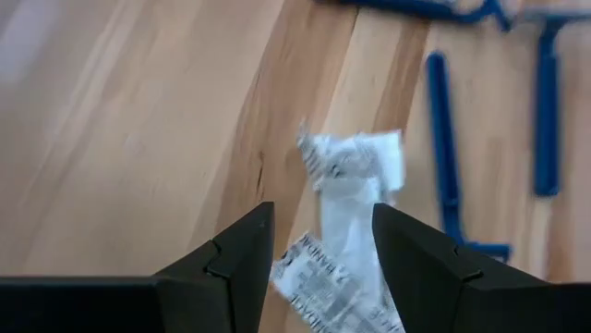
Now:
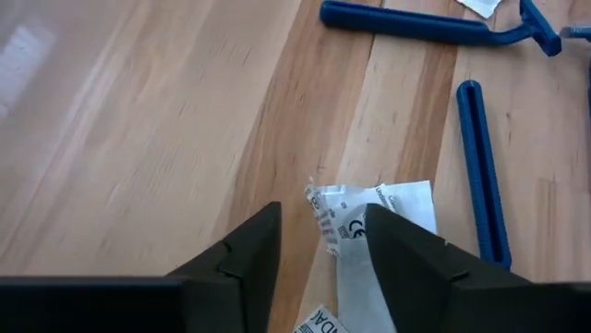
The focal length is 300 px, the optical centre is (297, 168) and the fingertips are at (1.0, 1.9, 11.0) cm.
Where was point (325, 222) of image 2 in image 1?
[311, 163]
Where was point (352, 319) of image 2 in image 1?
[333, 240]
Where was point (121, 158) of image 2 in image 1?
[134, 110]
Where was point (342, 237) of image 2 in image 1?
[326, 176]
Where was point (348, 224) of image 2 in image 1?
[331, 167]
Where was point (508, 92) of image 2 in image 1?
[470, 62]
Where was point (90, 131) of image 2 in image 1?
[105, 84]
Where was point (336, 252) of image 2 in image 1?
[321, 187]
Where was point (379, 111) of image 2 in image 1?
[360, 75]
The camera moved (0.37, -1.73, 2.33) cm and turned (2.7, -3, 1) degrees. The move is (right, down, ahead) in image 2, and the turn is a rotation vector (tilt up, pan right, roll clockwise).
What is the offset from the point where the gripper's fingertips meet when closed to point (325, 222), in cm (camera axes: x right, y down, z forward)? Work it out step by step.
In image 1: (311, 163)
Lens distortion: small
With the camera's turn undone = (311, 163) rotated by (-2.7, 3, -1) degrees = (327, 177)
Shift in y = 177 - 222 = -45 px
Pixels from centre = 177 - 168 = 9 px
Depth = (focal length · move down - pixels from centre · move ahead) / shift = (300 · (-1.73) - 9 · 2.33) / (-45) = (-519 - 20.97) / (-45) = -539.97 / (-45) = 12.0 cm
Right of the camera = (x - centre x) · depth / focal length = (325 - 297) · 12.0 / 300 = 1.1 cm
Down from the camera = (y - centre y) · depth / focal length = (222 - 168) · 12.0 / 300 = 2.2 cm
Offset = (right, down, depth) - fingertips = (1.1, 2.2, 12.0) - (1.0, 1.9, 11.0) = (0.1, 0.3, 1.0) cm
Is that point where the fingertips would close? maybe
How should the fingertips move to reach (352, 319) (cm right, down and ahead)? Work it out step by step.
In image 1: (333, 240)
Lens distortion: small
With the camera's turn undone = (333, 240) rotated by (-2.7, 3, -1) degrees = (351, 255)
Shift in y = 255 - 319 = -64 px
Pixels from centre = 255 - 168 = 87 px
Depth = (focal length · move down - pixels from centre · move ahead) / shift = (300 · (-1.73) - 87 · 2.33) / (-64) = (-519 - 202.71) / (-64) = -721.71 / (-64) = 11.3 cm
Right of the camera = (x - centre x) · depth / focal length = (352 - 297) · 11.3 / 300 = 2.1 cm
Down from the camera = (y - centre y) · depth / focal length = (319 - 168) · 11.3 / 300 = 5.7 cm
Offset = (right, down, depth) - fingertips = (2.1, 5.7, 11.3) - (1.0, 1.9, 11.0) = (1.1, 3.8, 0.3) cm
Is that point where the fingertips would close? no
